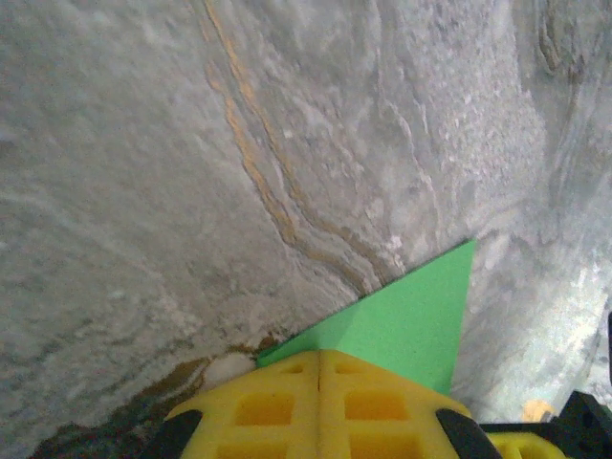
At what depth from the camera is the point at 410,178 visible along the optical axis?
0.333 feet

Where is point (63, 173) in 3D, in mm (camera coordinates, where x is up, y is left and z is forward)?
(7, 31, 47)

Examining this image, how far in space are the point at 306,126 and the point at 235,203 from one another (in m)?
0.021

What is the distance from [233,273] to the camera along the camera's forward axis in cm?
7.0

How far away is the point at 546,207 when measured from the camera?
198 mm

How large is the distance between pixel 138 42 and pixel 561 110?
189 millimetres

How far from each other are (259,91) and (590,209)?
0.306m

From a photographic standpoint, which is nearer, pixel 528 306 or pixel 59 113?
pixel 59 113

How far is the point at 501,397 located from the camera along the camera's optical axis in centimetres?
24.3

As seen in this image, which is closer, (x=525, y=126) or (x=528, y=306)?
(x=525, y=126)

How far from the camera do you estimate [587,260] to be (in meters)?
0.326

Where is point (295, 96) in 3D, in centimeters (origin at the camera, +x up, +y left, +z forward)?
(2.5, 0.3, 6.9)

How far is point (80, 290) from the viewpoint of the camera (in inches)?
2.06

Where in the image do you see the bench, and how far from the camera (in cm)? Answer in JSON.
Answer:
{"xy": [143, 191], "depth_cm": 5.5}

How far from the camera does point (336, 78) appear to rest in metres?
0.074

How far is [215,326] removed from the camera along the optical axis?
70 mm

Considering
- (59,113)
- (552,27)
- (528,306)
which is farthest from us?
(528,306)

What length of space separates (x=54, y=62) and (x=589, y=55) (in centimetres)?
22.2
